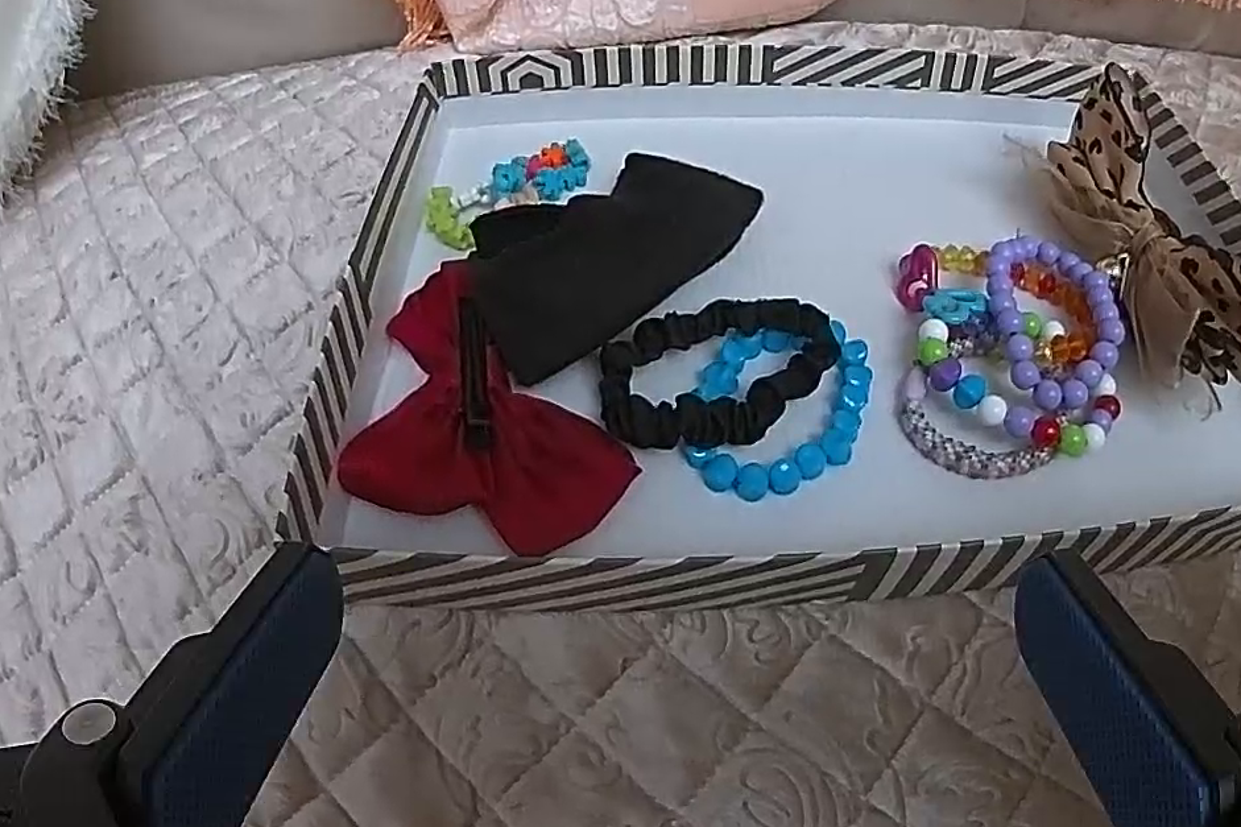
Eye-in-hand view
Question: So how long's the black scrunchie @ (x=699, y=422), in cm?
Answer: 6.9

Question: how far the striped tray @ (x=875, y=149) from the leopard-print bow @ (x=1204, y=315)
Report lengths in cm.
Answer: 15.7

Question: Tell me how far into the scene the black scrunchie @ (x=699, y=422) sits, measured from the camera. Report lengths in cm.
Answer: 23.2

